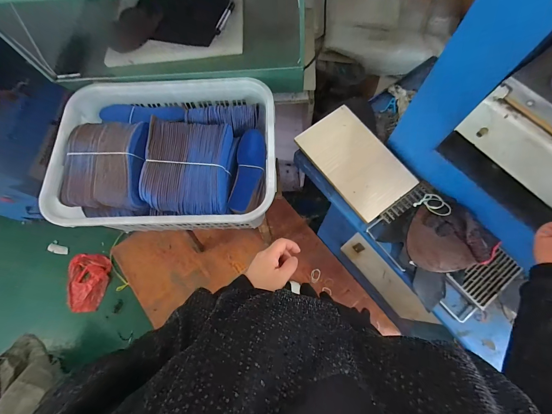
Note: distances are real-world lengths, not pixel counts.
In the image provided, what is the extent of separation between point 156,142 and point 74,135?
0.811ft

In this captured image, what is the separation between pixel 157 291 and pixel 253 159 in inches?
37.06

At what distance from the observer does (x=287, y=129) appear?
126.7cm

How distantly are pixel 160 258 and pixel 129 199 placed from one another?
0.775m

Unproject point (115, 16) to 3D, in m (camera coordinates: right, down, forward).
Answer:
(-0.485, -0.576, 0.773)

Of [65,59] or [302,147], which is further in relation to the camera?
[65,59]

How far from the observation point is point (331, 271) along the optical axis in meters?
1.221

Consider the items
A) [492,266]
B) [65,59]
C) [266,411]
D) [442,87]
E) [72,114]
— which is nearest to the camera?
[266,411]

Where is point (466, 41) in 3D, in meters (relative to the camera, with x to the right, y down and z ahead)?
(0.312, -0.271, 0.419)

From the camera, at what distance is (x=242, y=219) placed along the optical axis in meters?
0.615

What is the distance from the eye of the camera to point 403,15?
1007 millimetres

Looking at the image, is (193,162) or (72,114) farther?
(72,114)

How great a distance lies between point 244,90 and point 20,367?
1391 mm

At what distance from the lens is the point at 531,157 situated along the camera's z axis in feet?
1.343

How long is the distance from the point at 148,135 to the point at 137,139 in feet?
0.099

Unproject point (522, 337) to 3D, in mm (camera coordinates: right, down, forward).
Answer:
(313, 166, 324)

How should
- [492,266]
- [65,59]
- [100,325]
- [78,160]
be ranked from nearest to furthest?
[492,266], [78,160], [65,59], [100,325]

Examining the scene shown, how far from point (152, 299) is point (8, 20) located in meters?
1.124

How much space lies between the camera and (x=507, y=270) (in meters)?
0.581

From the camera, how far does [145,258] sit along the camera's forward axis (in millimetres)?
1325

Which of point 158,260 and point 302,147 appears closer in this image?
point 302,147

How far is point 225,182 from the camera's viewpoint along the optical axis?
0.692 metres

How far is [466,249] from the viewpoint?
0.593m
